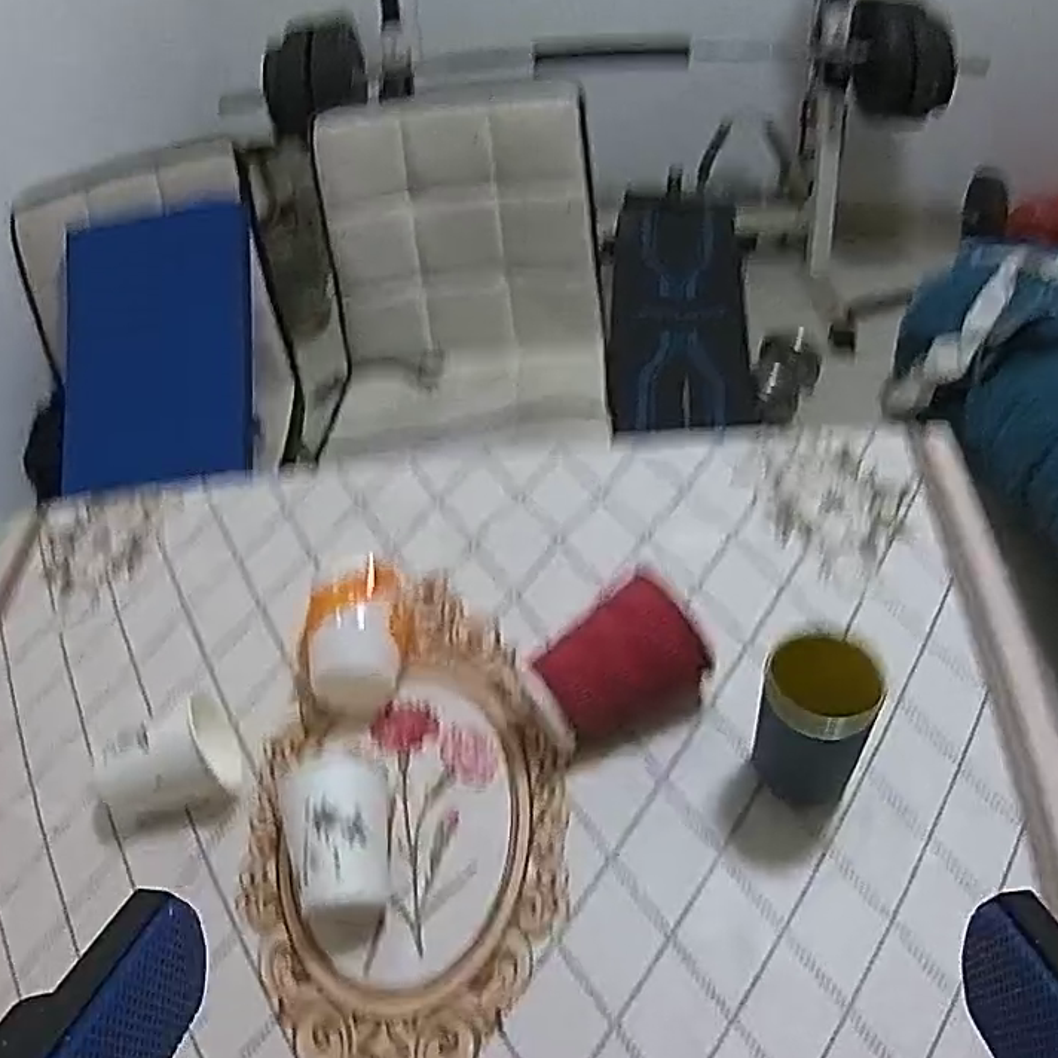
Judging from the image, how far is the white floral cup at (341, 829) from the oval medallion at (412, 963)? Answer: 9.6 centimeters
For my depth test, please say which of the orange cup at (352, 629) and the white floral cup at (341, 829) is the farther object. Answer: the orange cup
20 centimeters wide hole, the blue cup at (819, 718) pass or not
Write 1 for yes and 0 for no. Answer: 1
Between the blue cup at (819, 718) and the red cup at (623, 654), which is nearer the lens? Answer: the blue cup
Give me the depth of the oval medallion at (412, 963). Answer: 54.1 centimeters
